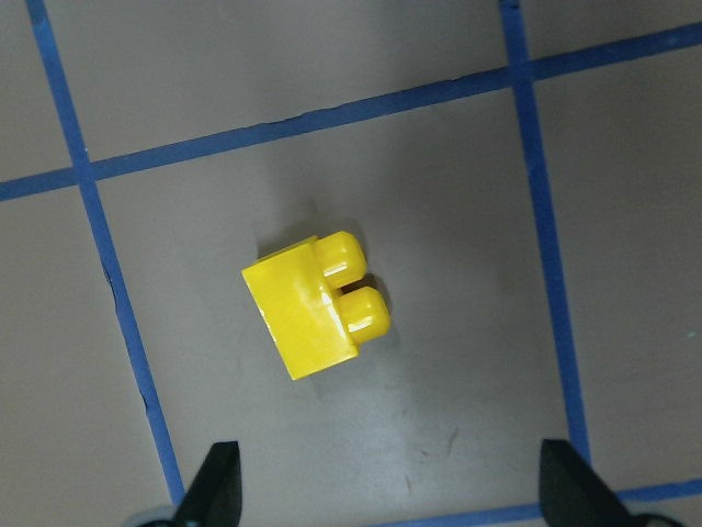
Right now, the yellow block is 100 mm from the gripper tips.
